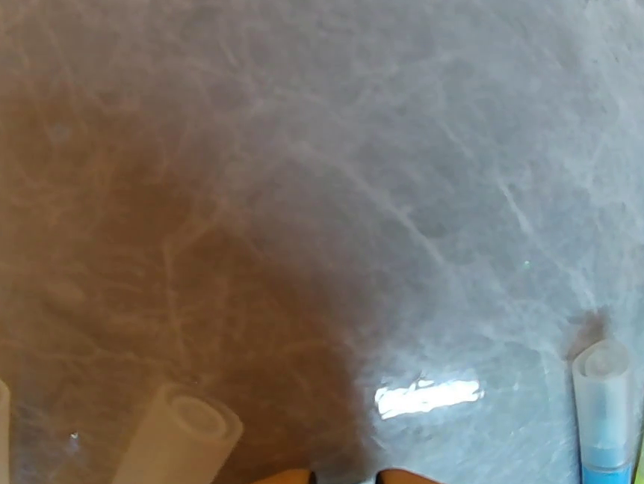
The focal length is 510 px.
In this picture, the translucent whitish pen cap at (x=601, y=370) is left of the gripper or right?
Right
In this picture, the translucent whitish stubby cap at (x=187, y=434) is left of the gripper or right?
Left
